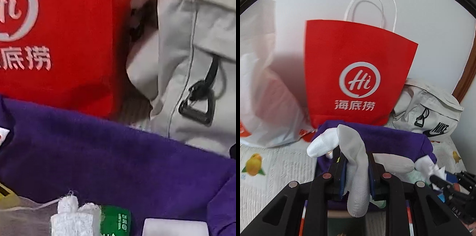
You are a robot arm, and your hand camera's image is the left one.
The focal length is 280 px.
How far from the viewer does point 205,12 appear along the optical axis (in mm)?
221

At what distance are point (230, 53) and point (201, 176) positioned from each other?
11.5cm

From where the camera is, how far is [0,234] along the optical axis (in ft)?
0.54

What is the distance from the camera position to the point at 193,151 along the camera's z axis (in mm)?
258

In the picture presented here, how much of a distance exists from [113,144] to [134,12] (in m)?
0.17

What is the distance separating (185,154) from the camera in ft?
0.85

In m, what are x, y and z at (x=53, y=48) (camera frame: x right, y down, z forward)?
(-0.065, -0.075, 0.276)

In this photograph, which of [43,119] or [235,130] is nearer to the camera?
[235,130]

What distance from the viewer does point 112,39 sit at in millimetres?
268

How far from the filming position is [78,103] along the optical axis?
312mm

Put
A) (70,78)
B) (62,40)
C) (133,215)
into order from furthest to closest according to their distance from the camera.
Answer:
(70,78)
(62,40)
(133,215)

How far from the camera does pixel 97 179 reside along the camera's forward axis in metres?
0.26

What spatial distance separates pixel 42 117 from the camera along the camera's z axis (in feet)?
0.99

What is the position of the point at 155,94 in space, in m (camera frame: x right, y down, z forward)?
(0.042, -0.026, 0.305)

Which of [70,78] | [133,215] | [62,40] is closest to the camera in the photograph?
[133,215]

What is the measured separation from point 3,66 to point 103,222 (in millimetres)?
210

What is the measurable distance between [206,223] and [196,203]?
24mm

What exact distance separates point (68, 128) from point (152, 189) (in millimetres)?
112

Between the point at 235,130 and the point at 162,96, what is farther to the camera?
the point at 162,96

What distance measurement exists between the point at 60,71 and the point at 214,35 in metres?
0.16

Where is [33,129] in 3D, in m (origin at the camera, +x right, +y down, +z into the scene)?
(-0.096, 0.011, 0.306)

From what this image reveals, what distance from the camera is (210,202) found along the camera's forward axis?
226 mm
